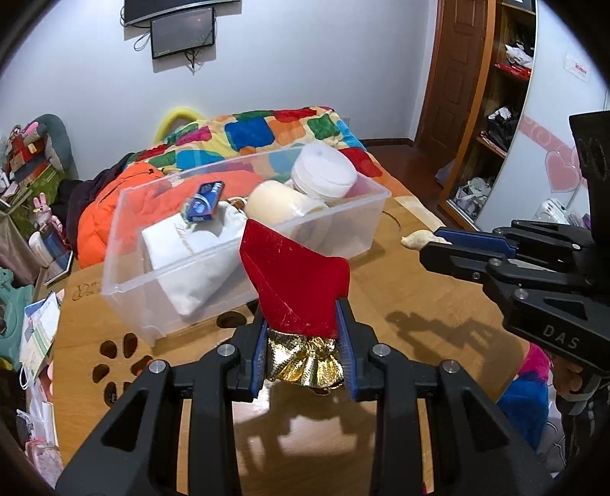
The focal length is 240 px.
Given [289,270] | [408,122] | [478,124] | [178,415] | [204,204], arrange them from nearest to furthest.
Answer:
[178,415]
[289,270]
[204,204]
[478,124]
[408,122]

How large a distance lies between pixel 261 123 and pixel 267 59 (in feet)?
3.20

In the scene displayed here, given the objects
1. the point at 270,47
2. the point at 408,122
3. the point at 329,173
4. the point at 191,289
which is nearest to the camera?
the point at 191,289

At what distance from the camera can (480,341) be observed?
0.17 m

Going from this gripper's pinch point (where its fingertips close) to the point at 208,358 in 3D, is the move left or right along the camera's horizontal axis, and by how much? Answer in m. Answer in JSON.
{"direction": "left", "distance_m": 0.034}

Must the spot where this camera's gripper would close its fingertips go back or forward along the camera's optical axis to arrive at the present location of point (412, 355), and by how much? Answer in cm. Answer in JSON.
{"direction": "forward", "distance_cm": 3.8}

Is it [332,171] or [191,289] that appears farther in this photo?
[332,171]

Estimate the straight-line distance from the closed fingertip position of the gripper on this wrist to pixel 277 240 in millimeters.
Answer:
41

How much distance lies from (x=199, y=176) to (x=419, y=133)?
96.39 inches

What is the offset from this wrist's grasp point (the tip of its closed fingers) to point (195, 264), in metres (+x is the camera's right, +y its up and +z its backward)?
(-0.071, 0.023, -0.009)

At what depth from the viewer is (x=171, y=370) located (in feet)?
0.22

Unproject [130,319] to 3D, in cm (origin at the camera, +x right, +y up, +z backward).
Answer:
(-13.0, -5.5, -13.2)

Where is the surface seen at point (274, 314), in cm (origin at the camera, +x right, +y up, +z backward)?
(-1.3, -2.9, -9.5)

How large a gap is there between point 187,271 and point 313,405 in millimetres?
128

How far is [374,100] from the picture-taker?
1736mm

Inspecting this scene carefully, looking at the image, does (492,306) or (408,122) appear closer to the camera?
(492,306)

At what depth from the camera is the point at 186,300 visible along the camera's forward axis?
157 millimetres

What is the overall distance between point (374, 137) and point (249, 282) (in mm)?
2299

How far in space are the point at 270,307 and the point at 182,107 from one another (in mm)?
1669

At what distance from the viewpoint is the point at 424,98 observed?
68.79 inches

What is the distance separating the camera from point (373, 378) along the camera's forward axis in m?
0.07

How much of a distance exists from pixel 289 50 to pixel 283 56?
0.07 metres

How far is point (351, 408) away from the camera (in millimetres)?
136

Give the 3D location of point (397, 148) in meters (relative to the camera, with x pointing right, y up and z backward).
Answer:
(0.938, 1.001, -2.121)

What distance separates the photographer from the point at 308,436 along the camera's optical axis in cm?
12.1

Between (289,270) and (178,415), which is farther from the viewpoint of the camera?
(289,270)

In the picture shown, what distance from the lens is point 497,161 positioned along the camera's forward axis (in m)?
1.16
